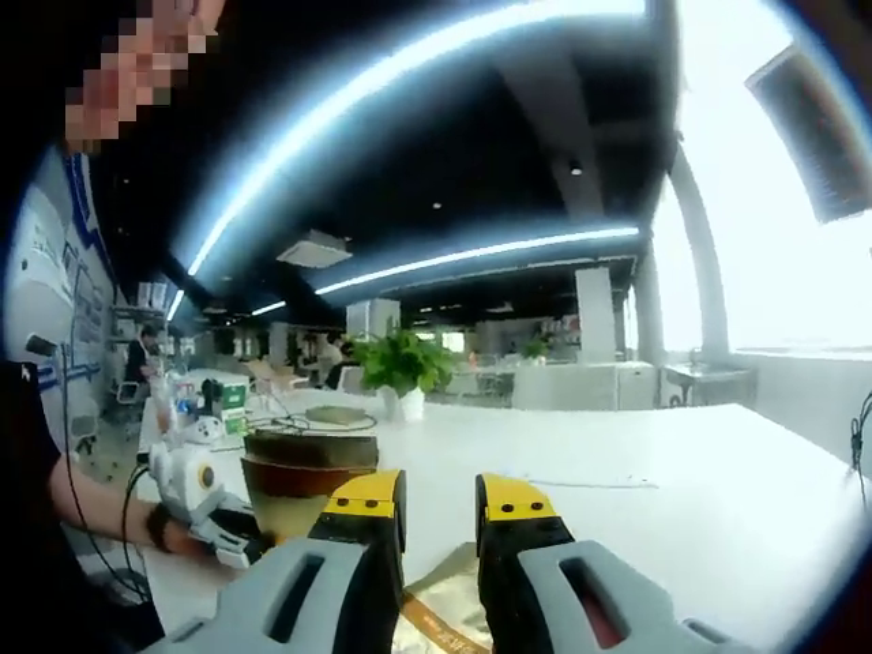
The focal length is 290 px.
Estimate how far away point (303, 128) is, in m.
1.674
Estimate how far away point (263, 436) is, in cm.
19.8
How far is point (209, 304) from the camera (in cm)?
471.7
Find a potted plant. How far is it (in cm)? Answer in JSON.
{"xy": [403, 367], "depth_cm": 90.0}
